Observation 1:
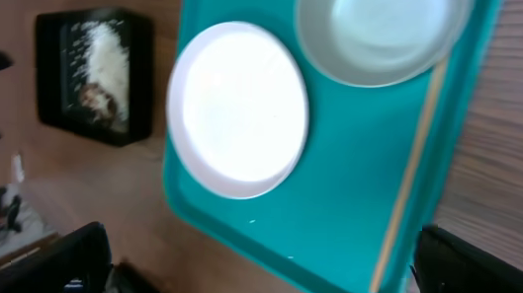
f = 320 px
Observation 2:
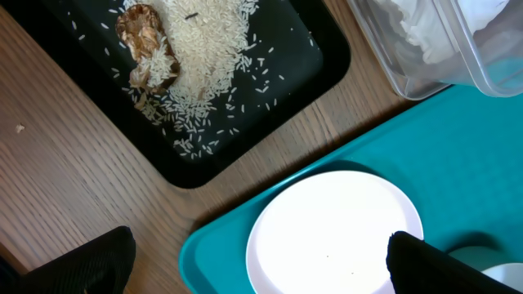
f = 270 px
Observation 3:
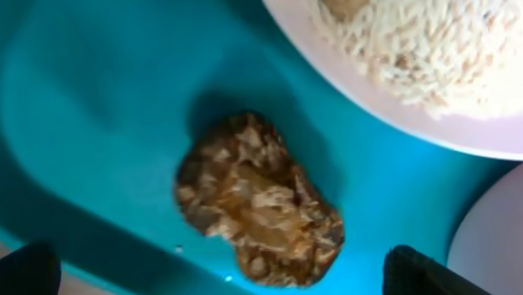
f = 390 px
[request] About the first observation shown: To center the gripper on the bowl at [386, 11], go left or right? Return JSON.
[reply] {"value": "right"}
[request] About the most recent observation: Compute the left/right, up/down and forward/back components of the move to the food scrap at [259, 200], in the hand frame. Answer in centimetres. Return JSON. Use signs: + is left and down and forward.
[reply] {"left_cm": -1.1, "down_cm": -0.2, "forward_cm": 2.1}
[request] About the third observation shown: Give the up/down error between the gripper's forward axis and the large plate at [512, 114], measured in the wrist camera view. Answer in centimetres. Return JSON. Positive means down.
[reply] {"down_cm": -2.3}
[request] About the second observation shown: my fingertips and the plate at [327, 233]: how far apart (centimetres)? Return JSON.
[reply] {"value_cm": 21.4}
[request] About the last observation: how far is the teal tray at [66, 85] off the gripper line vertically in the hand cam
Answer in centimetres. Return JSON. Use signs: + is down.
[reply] {"down_cm": -3.1}
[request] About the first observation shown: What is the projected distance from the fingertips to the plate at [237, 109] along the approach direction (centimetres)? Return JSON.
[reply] {"value_cm": 26.1}
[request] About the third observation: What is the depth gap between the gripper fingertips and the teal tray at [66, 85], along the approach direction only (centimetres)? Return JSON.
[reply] {"value_cm": 3.9}
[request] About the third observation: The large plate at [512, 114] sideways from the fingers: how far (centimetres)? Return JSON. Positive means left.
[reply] {"left_cm": -8.9}
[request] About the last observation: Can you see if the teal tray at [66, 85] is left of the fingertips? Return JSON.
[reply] {"value": true}
